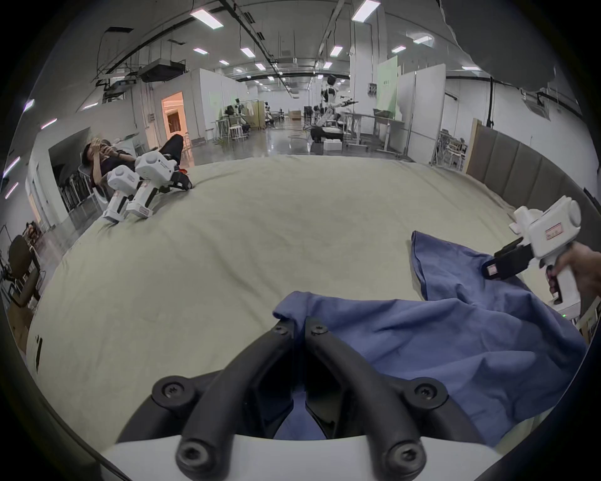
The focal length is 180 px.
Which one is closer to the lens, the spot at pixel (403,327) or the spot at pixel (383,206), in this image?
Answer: The spot at pixel (403,327)
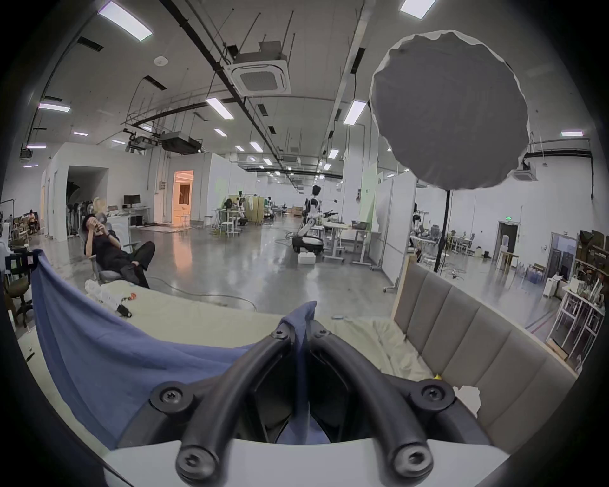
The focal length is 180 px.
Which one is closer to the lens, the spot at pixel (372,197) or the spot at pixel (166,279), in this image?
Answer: The spot at pixel (166,279)
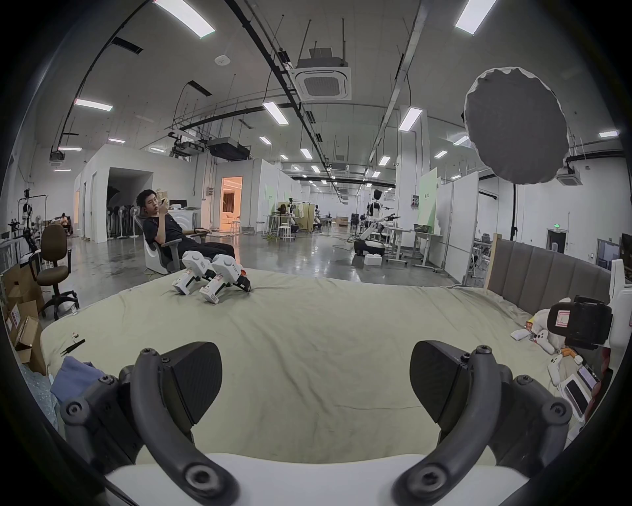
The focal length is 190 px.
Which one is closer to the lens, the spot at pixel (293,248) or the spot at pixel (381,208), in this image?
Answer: The spot at pixel (381,208)
